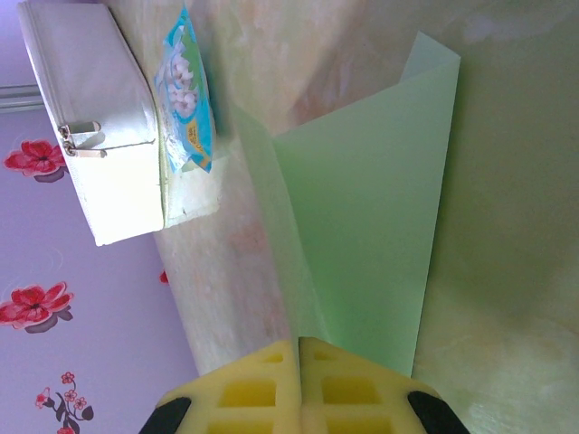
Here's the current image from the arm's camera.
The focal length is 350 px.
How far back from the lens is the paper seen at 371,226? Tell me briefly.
Depth: 11.6 centimeters.
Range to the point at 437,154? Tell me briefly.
9.5 centimeters, roughly.
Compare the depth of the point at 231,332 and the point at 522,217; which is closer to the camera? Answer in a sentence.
The closer one is the point at 522,217.
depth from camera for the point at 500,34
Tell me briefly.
Looks like 7.6 centimeters.
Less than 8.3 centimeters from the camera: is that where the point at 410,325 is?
No
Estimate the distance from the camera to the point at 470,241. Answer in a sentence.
The camera is 9.6 centimeters from the point at 470,241.
